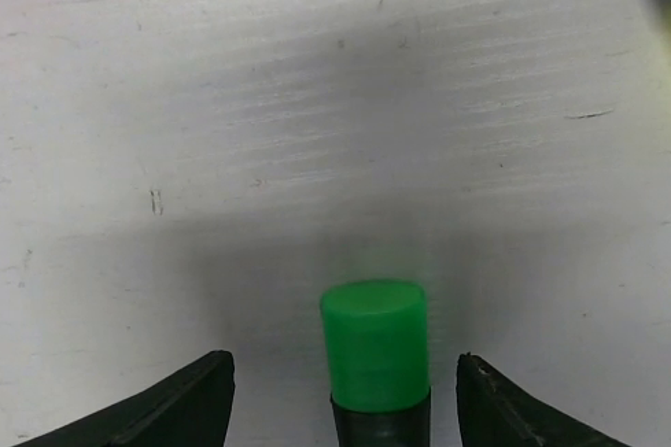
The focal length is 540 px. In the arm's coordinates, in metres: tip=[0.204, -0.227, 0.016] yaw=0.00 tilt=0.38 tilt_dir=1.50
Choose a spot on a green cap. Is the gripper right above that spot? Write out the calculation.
Green cap: at (378, 347)
Where the gripper would land: (342, 364)
Error right in the image: about 0.009 m
Error up in the image: about 0.013 m
Image right, in the arm's axes = (cos(yaw), sin(yaw)) = (cos(0.00), sin(0.00)) = (1.000, 0.000)
Image up, in the arm's axes = (-sin(yaw), cos(yaw)) = (0.000, 1.000)
Move = error right * image right + error up * image up = 0.009 * (1.000, 0.000) + 0.013 * (0.000, 1.000) = (0.009, 0.013) m
Target = tip + move = (0.204, -0.227) + (0.009, 0.013) = (0.213, -0.214) m
Distance to move = sqrt(0.009^2 + 0.013^2) = 0.016 m
Lined up (within 0.02 m)? 0.016 < 0.02, so yes
